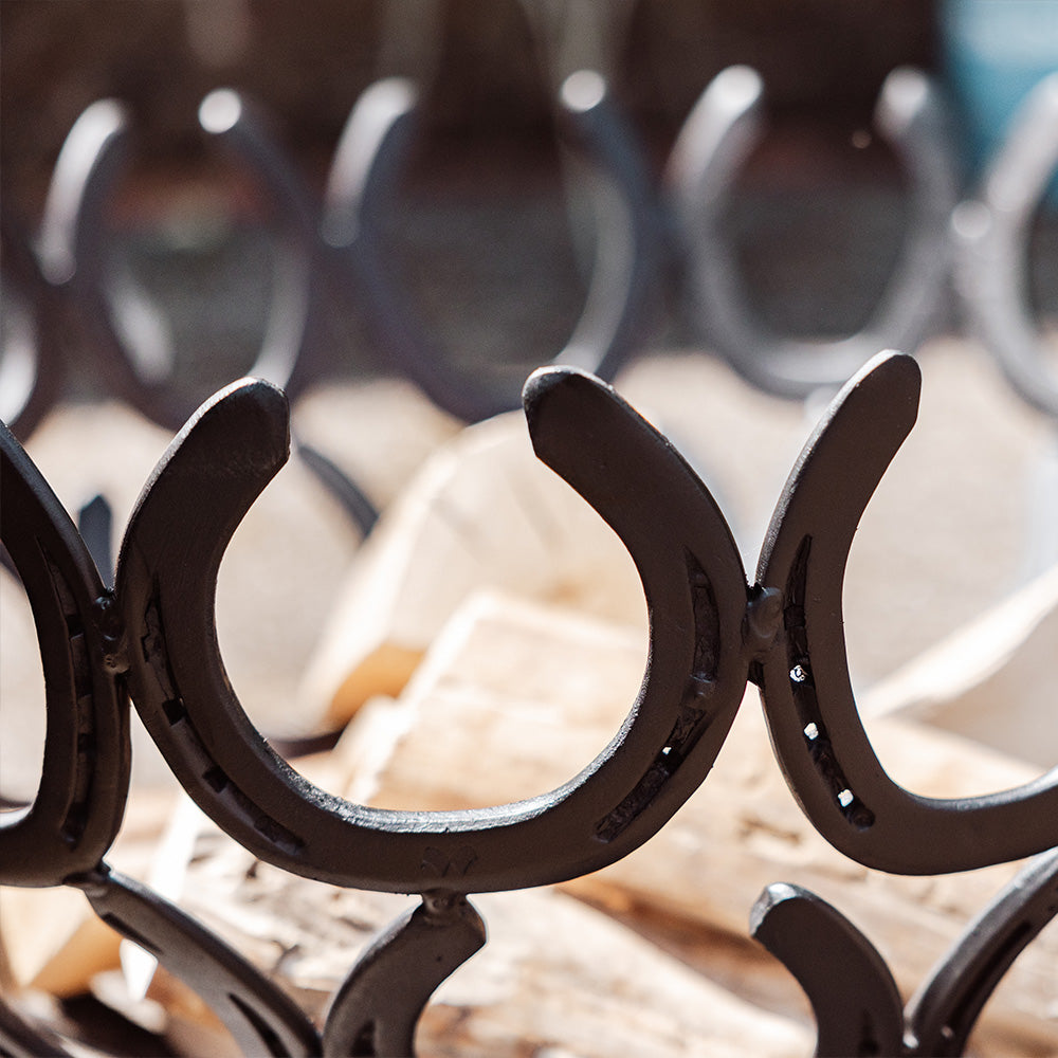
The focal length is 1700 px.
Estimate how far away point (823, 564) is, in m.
0.351
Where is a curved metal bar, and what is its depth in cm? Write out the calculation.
Location: (440, 839)
Opposite edges: (133, 654), (747, 659)
Apparent size = √((747 - 133)² + (659 - 654)²) = 614 px
Physical size ≈ 12.7 cm
Distance from the camera = focal length · physical size / apparent size = 1700 · 12.7 / 614 = 35.2 cm
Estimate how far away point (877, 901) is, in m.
0.469
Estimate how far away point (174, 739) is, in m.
0.356
